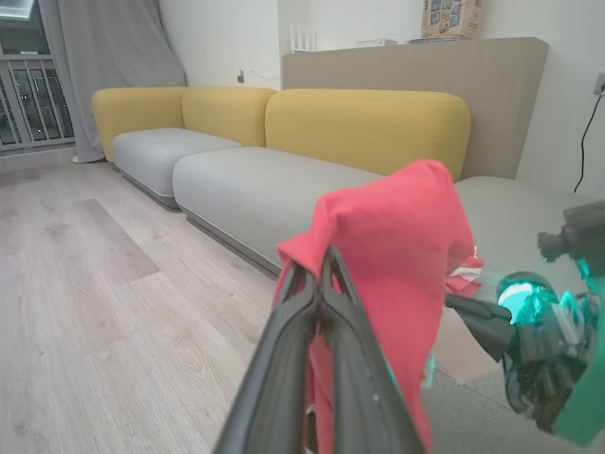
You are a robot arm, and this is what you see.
Say the depth of the red cloth at (391, 251). No need to be exact. 0.1 m
Which of the surface at (273, 38) and the surface at (433, 68) is at the front, depth-wise? the surface at (433, 68)
The surface at (267, 36) or the surface at (377, 149): which one is nearer the camera? the surface at (377, 149)
Please determine how far apart the surface at (377, 149) and the red cloth at (391, 251) are. No need to be exact. 1.3 m
The surface at (197, 42) vs the surface at (580, 91), which is nearer the lens? the surface at (580, 91)
How far is the surface at (267, 36) to the surface at (433, 68)? No need to be exact. 1.3 m
Depth estimate for the surface at (81, 48), please. No need to be exact. 2.7 m
